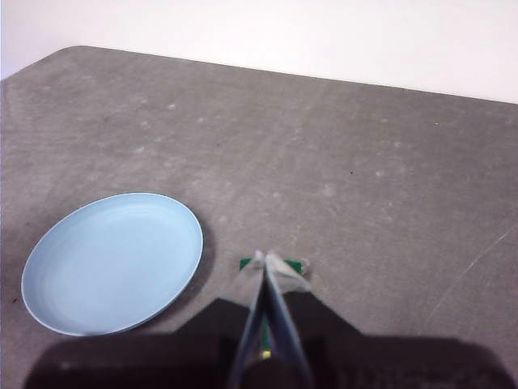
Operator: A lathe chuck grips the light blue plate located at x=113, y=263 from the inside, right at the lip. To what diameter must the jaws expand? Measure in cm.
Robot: 19
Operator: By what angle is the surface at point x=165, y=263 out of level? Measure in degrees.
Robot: 2
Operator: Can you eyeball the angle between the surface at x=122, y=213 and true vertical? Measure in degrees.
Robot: 68
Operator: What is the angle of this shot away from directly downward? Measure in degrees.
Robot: 47
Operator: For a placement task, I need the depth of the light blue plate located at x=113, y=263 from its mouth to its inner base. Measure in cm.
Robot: 2
